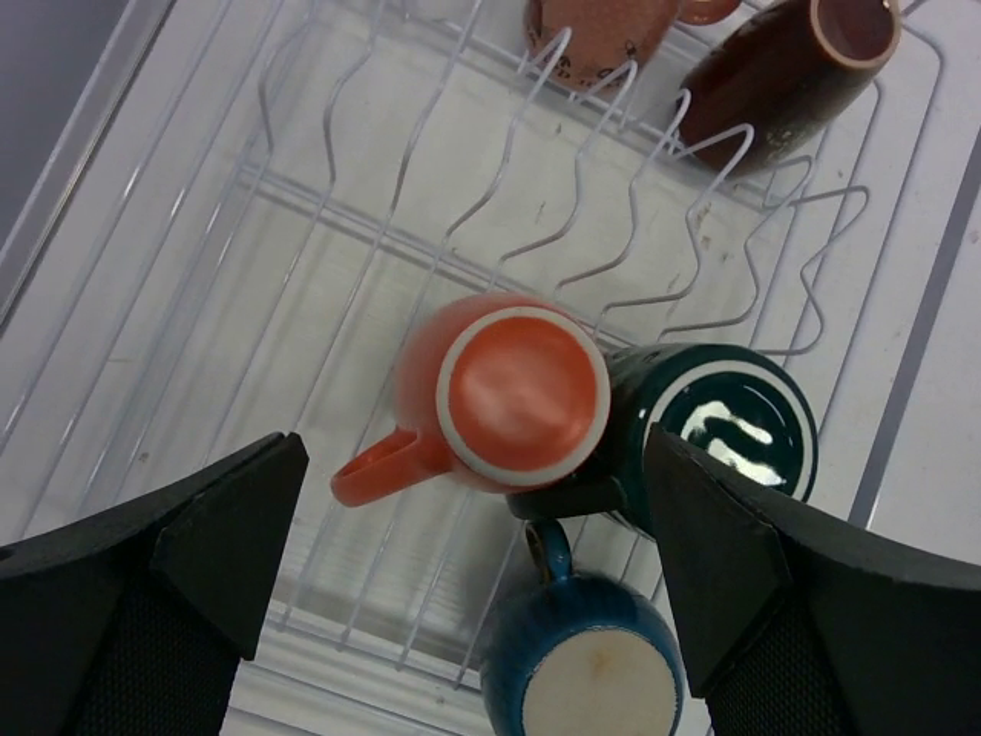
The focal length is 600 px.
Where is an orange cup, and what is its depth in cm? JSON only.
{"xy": [501, 382], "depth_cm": 18.6}
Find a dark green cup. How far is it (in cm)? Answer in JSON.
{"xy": [727, 399], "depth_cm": 22.0}
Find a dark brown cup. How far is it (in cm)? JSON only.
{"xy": [788, 72], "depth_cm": 24.6}
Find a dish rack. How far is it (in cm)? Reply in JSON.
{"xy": [353, 164], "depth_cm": 30.7}
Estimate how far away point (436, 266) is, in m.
0.31
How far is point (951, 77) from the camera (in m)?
0.37
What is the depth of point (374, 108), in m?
0.31
